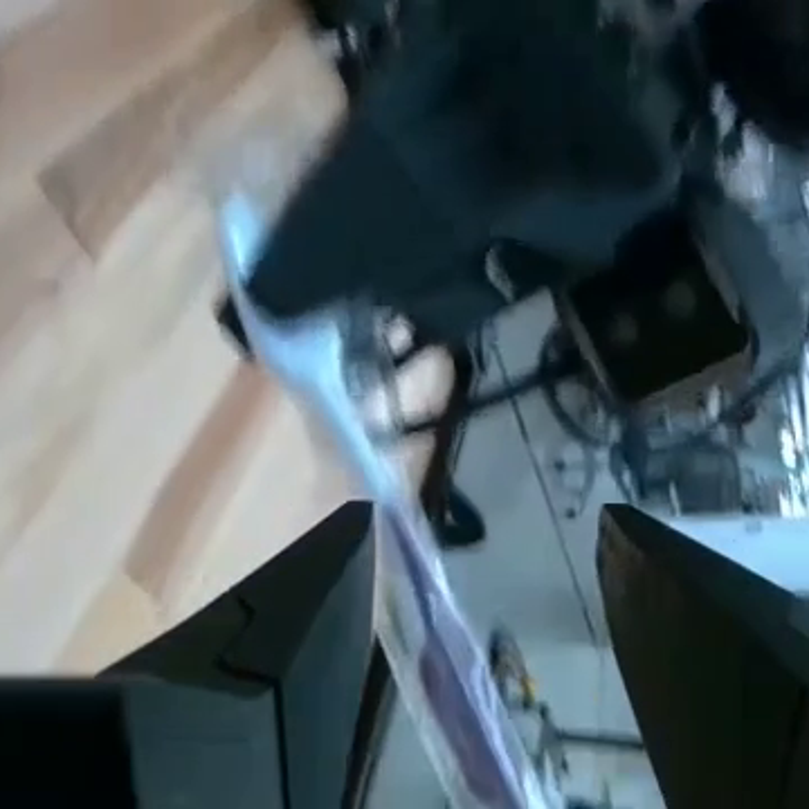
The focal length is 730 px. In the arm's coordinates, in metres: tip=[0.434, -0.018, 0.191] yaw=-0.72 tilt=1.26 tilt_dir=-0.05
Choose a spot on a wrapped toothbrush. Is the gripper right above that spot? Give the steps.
Wrapped toothbrush: at (423, 578)
Going straight down, the gripper lands at: (401, 533)
Error right in the picture ≈ 0.005 m
Error up in the picture ≈ -0.007 m
Picture right, in the arm's axes = (cos(yaw), sin(yaw)) = (cos(-0.72), sin(-0.72)) = (0.752, -0.659)
Picture up, in the arm's axes = (-sin(yaw), cos(yaw)) = (0.659, 0.752)
Move = error right × picture right + error up × picture up = 0.005 × (0.752, -0.659) + (-0.007) × (0.659, 0.752) = (-0.001, -0.009) m
Target = tip + move = (0.434, -0.018) + (-0.001, -0.009) = (0.433, -0.027) m
Length of the move = √((-0.001)² + (-0.009)²) = 0.009 m
Lined up (within 0.02 m)? 0.009 < 0.02, so yes
